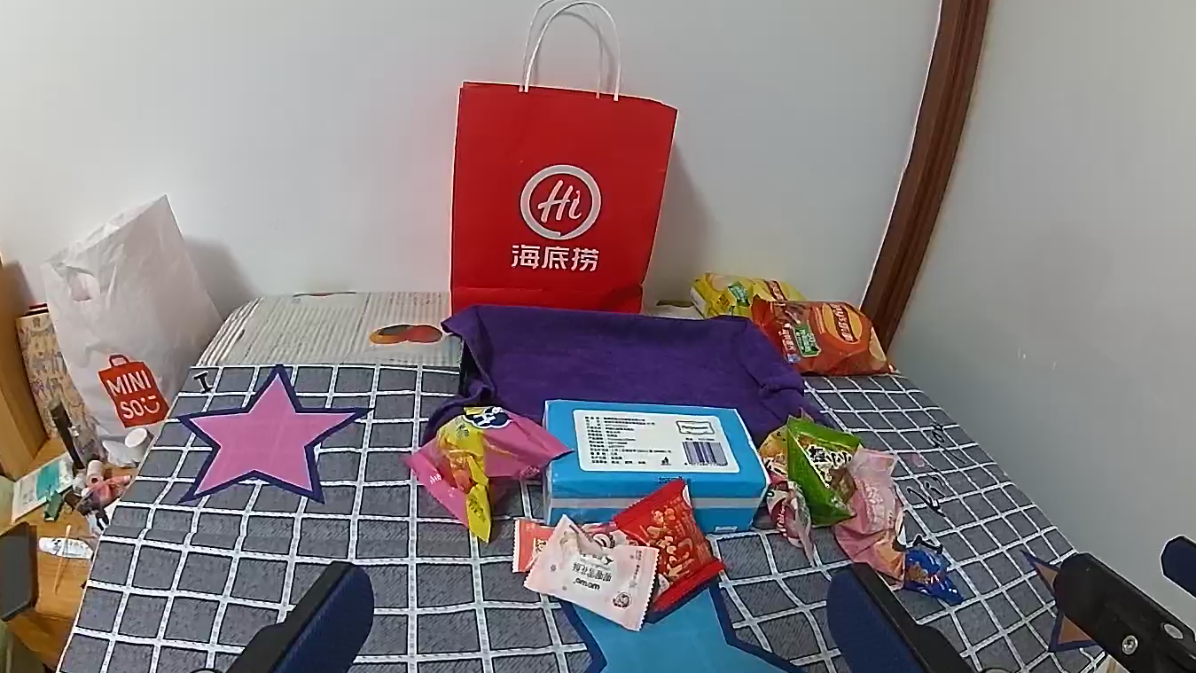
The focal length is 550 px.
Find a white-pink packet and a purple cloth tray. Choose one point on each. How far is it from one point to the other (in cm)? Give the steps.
White-pink packet: pixel (594, 576), depth ≈ 32.8 cm
Purple cloth tray: pixel (621, 359), depth ≈ 59.1 cm
Gap in the image plane ≈ 16.1 cm
Depth gap = 59.1 − 32.8 = 26.3 cm
Total distance = √(gap in the image plane² + depth gap²) = √(16.1² + 26.3²) = 30.8 cm
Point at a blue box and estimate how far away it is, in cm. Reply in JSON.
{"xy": [653, 458], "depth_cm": 37.6}
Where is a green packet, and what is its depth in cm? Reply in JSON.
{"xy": [820, 467], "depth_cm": 37.6}
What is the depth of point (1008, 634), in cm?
32.8
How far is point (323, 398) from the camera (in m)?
0.459
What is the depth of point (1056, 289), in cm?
53.2
